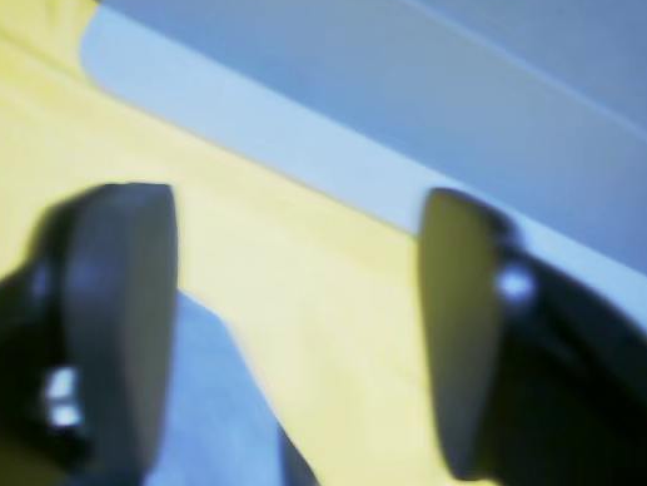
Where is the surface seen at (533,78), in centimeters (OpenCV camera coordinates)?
(11.8, -9.3, 39.6)

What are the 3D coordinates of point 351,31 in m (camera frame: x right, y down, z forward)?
(0.015, -0.119, 0.391)

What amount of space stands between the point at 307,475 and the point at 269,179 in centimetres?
16.6

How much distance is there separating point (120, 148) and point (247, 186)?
72 mm

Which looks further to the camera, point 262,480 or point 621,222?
point 621,222

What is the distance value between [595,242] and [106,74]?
345mm

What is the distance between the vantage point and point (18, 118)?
33.6cm

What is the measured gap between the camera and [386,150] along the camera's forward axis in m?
0.45

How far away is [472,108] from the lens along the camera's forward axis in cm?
41.9

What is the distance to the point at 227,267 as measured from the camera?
0.35 m

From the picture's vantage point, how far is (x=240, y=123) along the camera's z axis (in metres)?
0.41

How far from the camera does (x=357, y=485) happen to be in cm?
32.9

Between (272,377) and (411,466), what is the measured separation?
0.278 ft

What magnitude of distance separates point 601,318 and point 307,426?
26.5cm

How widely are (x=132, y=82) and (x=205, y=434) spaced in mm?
201

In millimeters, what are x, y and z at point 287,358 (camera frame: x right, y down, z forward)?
(-19, 58, 344)

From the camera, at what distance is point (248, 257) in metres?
0.36

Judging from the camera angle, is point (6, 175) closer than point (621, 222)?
Yes

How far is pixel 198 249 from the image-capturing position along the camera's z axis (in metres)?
0.35

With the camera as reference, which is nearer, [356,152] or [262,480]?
[262,480]

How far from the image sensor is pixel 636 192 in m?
0.45
